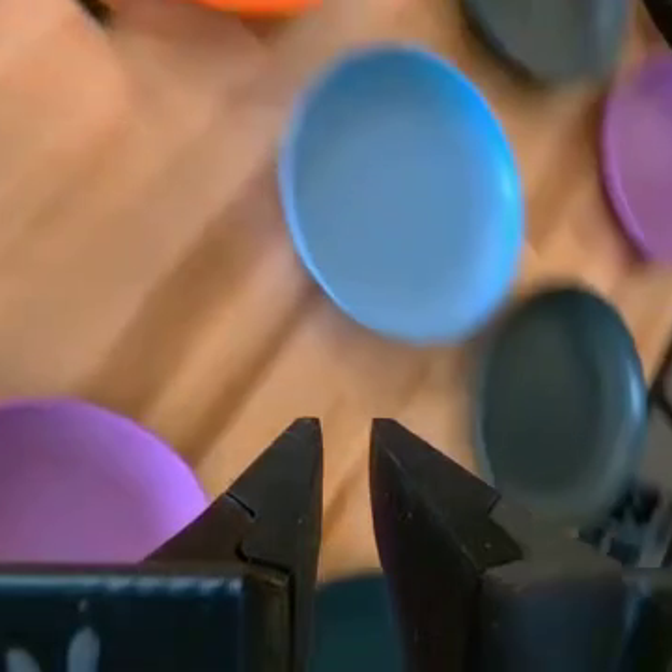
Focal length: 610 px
Determine the axial distance between the fingertips and the grey plate located at (560, 383). 37 centimeters along the approach axis.
Tell me the along-axis distance from the gripper's tips to the light blue plate located at (398, 170). The light blue plate located at (398, 170) is 35 centimeters ahead.
With depth held fixed, what translation aligns the gripper with the light blue plate located at (398, 170)? 6 centimeters right and 2 centimeters up to line up with the light blue plate located at (398, 170).
